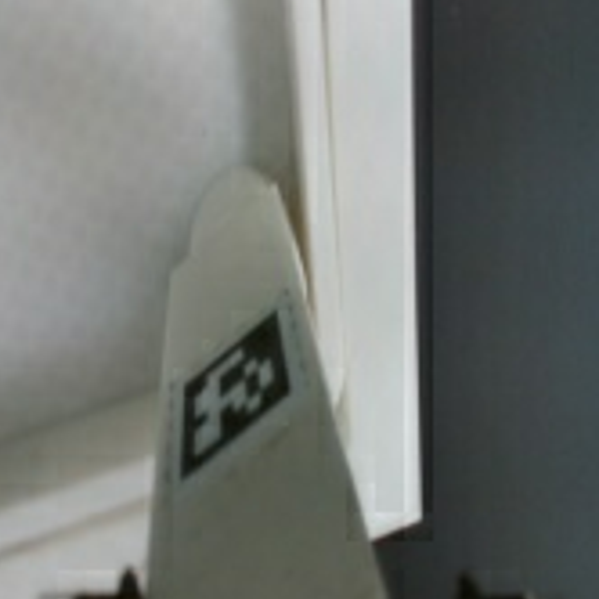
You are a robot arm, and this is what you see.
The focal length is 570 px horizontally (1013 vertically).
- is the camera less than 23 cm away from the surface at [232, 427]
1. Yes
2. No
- 1
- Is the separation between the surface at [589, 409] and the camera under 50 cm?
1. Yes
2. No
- 1
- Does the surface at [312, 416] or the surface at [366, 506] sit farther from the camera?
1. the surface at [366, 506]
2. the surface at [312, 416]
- 1
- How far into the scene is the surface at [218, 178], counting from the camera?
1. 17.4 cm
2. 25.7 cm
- 1
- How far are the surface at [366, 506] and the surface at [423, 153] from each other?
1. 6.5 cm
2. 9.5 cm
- 1
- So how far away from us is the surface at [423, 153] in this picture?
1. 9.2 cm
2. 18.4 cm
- 2
